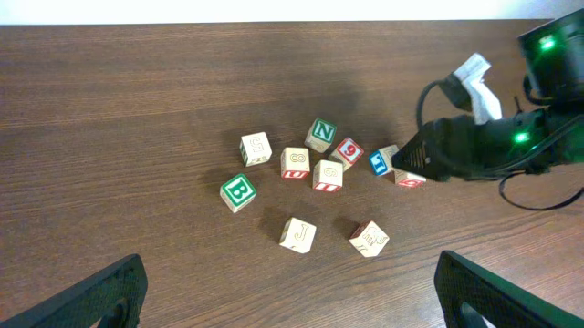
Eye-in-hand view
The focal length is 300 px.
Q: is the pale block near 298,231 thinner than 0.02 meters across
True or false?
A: false
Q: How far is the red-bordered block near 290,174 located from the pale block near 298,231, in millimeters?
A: Just about 75 millimeters.
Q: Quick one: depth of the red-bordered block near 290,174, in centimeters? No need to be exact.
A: It's roughly 37 centimeters from the lens.
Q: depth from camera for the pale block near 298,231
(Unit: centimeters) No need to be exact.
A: About 33 centimeters.
